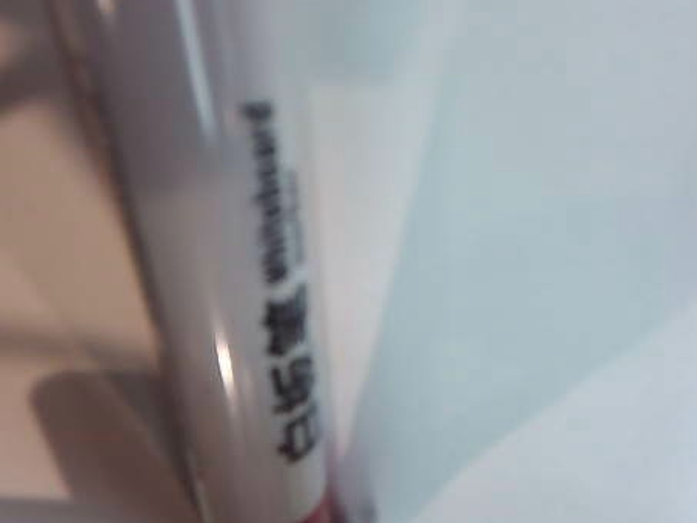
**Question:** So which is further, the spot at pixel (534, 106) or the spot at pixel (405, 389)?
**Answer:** Comparing the spot at pixel (534, 106) with the spot at pixel (405, 389), the object at greater depth is the spot at pixel (405, 389).

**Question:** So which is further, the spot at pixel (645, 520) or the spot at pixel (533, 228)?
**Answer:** Comparing the spot at pixel (645, 520) with the spot at pixel (533, 228), the object at greater depth is the spot at pixel (645, 520).

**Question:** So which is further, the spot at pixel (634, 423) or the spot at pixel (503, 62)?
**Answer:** Comparing the spot at pixel (634, 423) with the spot at pixel (503, 62), the object at greater depth is the spot at pixel (634, 423).

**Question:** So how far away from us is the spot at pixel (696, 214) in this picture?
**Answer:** Measured from the camera, the spot at pixel (696, 214) is 2.8 inches away.

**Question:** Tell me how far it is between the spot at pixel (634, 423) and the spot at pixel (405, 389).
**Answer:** Between the spot at pixel (634, 423) and the spot at pixel (405, 389), the distance is 1.2 inches.

